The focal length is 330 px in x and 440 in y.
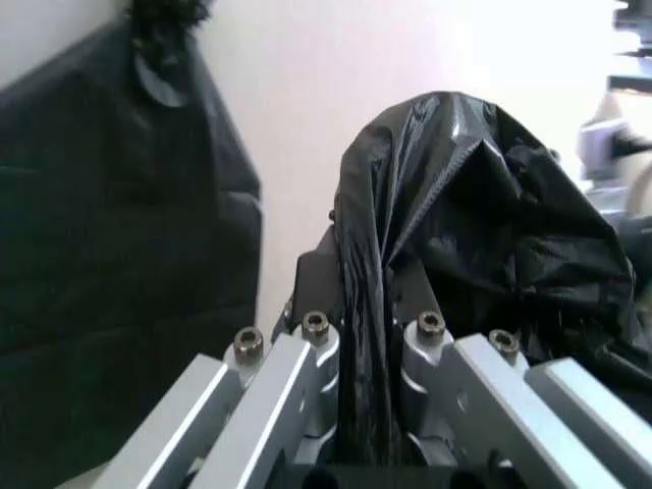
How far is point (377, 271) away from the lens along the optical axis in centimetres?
10.8

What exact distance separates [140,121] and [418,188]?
0.30 m

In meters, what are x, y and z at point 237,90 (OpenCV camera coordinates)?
(-0.109, -0.145, 0.414)

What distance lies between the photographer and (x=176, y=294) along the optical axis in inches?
15.26

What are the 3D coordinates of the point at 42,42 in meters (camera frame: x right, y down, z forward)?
(-0.230, -0.124, 0.269)

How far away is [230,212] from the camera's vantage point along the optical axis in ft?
1.39

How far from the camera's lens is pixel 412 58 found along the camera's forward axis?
27.31 inches

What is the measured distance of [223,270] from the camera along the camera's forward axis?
0.43 m

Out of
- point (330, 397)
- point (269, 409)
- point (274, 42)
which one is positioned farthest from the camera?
point (274, 42)

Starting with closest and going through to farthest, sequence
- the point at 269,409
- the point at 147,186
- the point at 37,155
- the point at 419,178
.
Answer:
the point at 269,409 → the point at 419,178 → the point at 37,155 → the point at 147,186

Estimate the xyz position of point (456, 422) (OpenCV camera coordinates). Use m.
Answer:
(0.032, 0.032, 0.081)

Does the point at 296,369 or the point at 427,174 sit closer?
the point at 296,369

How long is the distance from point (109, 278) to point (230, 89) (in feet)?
0.69

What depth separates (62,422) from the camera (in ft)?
1.04

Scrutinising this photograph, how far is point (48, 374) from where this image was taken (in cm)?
30.3

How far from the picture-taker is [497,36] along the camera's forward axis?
0.85m

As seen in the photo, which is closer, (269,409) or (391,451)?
(269,409)

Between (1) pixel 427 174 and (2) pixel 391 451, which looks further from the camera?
(1) pixel 427 174

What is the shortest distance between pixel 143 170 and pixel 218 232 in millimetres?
106

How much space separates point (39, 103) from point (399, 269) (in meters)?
0.31

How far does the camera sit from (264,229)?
0.49m

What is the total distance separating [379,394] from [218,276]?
360mm

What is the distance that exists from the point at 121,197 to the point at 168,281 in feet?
0.29
